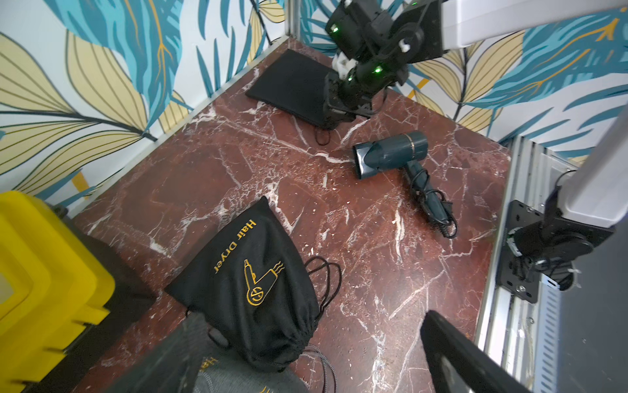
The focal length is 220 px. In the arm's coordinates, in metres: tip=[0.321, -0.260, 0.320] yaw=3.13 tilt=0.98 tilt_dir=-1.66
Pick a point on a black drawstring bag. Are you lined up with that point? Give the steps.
Black drawstring bag: at (257, 282)
Where the gripper would land if lowered straight down: (295, 324)
Offset right in the image: about -0.058 m
Offset up in the image: about 0.052 m
Image right, in the arm's axes = (cos(yaw), sin(yaw)) = (cos(3.13), sin(3.13)) = (-1.000, 0.012)
Image up, in the arm's axes = (-sin(yaw), cos(yaw)) = (-0.012, -1.000)
Move = offset right * image right + offset up * image up = -0.058 * (-1.000, 0.012) + 0.052 * (-0.012, -1.000) = (0.057, -0.053) m
Target = tip + move = (0.321, -0.260) + (0.057, -0.053) = (0.378, -0.313) m
Length of the move = sqrt(0.057^2 + (-0.053)^2) = 0.078 m
Lined up (within 0.02 m)? 0.078 >= 0.02, so no
